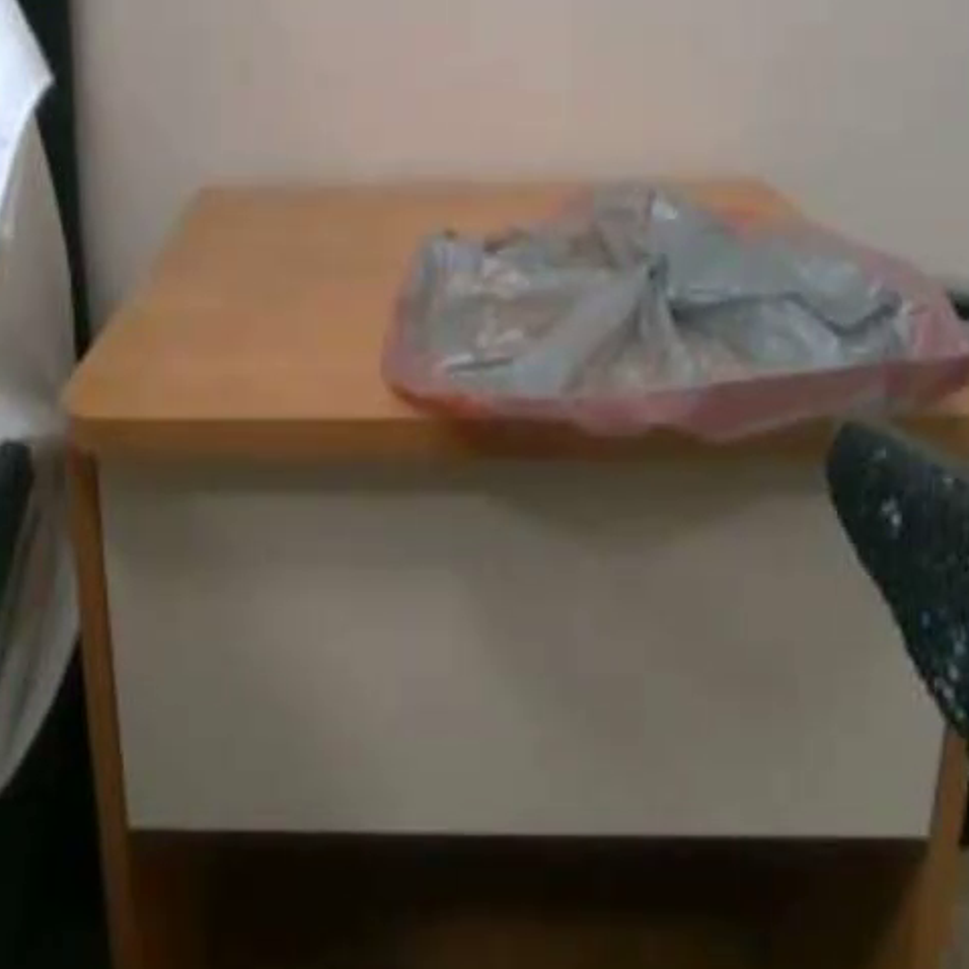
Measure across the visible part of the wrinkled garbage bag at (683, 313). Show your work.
Real size ≈ 23.8 cm
Edges: (401, 297), (964, 329)
Size in the image = √((964 - 401)² + (329 - 297)²) = 564 px
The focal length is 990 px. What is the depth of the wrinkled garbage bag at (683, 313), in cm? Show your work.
Distance = focal length × real size / size in the image = 990 × 23.8 / 564 = 41.8 cm
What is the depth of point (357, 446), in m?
0.401
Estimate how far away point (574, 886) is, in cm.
71.7
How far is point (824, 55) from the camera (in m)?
0.687
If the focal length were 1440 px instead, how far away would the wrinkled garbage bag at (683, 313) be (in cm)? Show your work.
Distance = focal length × real size / size in the image = 1440 × 23.8 / 564 = 60.8 cm
